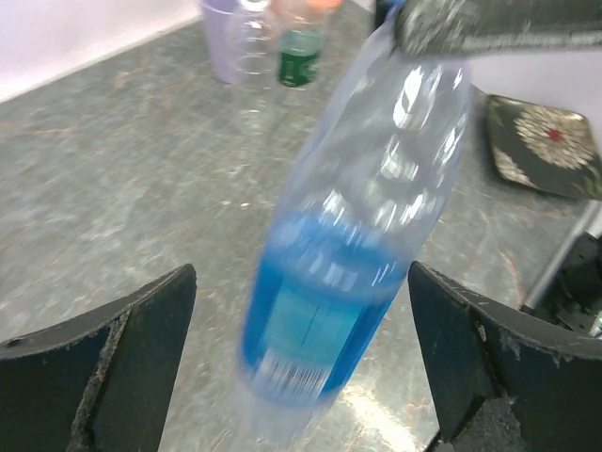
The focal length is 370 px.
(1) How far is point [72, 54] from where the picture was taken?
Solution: 56.9 centimetres
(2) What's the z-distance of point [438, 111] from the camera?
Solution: 11.1 centimetres
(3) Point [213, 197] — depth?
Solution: 49.4 centimetres
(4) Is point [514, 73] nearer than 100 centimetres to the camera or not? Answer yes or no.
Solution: yes
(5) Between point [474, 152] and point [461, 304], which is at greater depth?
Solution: point [474, 152]
